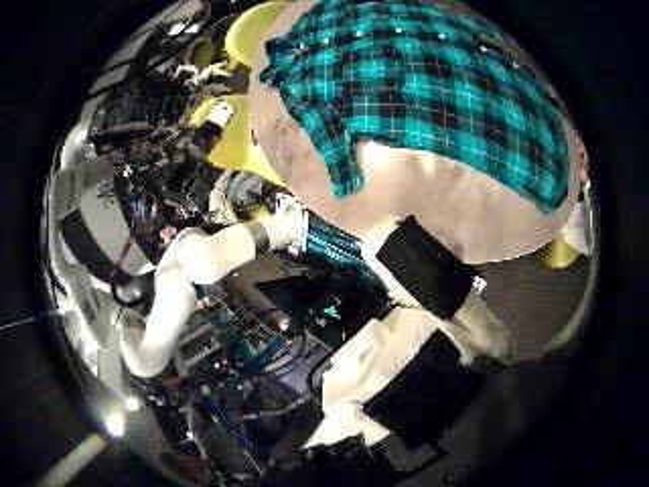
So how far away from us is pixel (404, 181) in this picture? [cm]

I'd estimate 21.3 centimetres.

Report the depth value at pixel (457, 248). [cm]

19.2 centimetres from the camera.

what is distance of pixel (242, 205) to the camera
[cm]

Estimated at 142.7 centimetres.

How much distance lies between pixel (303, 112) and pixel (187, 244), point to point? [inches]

14.1 inches

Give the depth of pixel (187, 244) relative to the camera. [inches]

I'd say 10.0 inches.

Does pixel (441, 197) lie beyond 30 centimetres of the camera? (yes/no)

No.

